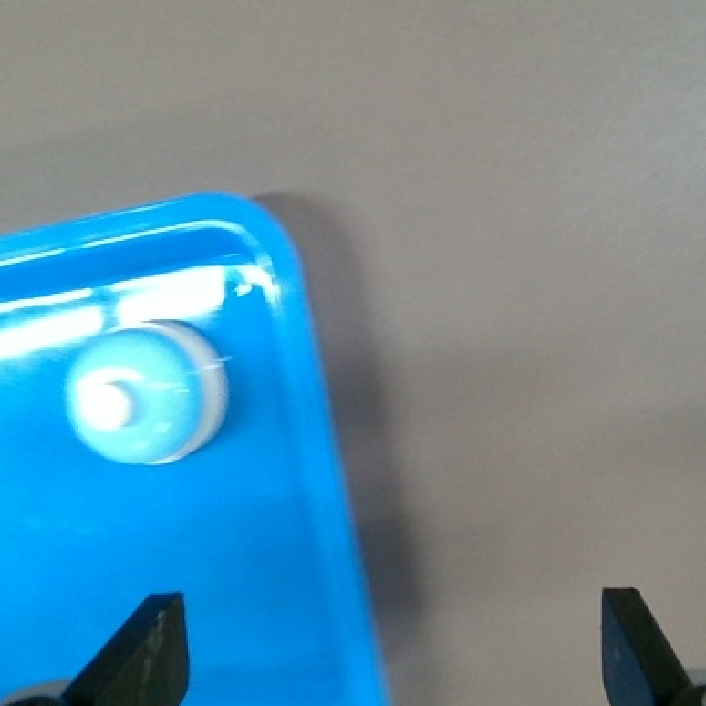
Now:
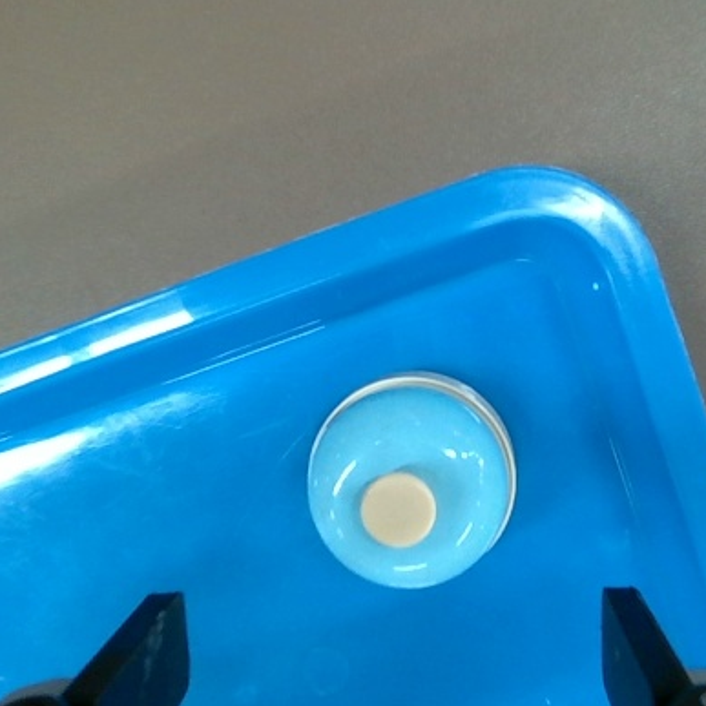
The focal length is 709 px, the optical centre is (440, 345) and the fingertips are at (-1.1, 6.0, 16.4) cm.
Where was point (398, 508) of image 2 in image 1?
[106, 406]
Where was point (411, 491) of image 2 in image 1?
[114, 396]
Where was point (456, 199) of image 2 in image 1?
[167, 209]
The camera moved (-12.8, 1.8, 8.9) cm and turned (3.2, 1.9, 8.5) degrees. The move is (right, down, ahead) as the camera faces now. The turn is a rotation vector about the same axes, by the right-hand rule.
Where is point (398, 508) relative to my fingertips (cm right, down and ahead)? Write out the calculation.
Same point in image 1: (106, 406)
Lens distortion: small
With the camera's turn undone = (106, 406) rotated by (-3.2, -1.9, -8.5) degrees = (90, 499)
Shift in x = 90 - 398 = -308 px
Pixels from centre = 90 - 440 = -350 px
Depth = (focal length · move right - pixels from centre · move ahead) / shift = (709 · (-12.8) - (-350) · 8.9) / (-308) = (-9075.2 - (-3115)) / (-308) = -5960.2 / (-308) = 19.4 cm
Right of the camera = (x - centre x) · depth / focal length = (398 - 440) · 19.4 / 709 = -1.1 cm
Down from the camera = (y - centre y) · depth / focal length = (508 - 345) · 19.4 / 709 = 4.5 cm
Offset = (right, down, depth) - fingertips = (-1.1, 4.5, 19.4) - (-1.1, 6.0, 16.4) = (0.0, -1.5, 3.0) cm
Between the fingers? no
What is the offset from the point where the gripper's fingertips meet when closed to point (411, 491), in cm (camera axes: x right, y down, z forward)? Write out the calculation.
Same point in image 1: (114, 396)
Lens distortion: small
With the camera's turn undone = (114, 396) rotated by (-3.2, -1.9, -8.5) degrees = (97, 488)
Shift in x = 97 - 411 = -314 px
Pixels from centre = 97 - 440 = -343 px
Depth = (focal length · move right - pixels from centre · move ahead) / shift = (709 · (-12.8) - (-343) · 8.9) / (-314) = (-9075.2 - (-3052.7)) / (-314) = -6022.5 / (-314) = 19.2 cm
Right of the camera = (x - centre x) · depth / focal length = (411 - 440) · 19.2 / 709 = -0.8 cm
Down from the camera = (y - centre y) · depth / focal length = (491 - 345) · 19.2 / 709 = 4.0 cm
Offset = (right, down, depth) - fingertips = (-0.8, 4.0, 19.2) - (-1.1, 6.0, 16.4) = (0.3, -2.0, 2.8) cm
Between the fingers? no
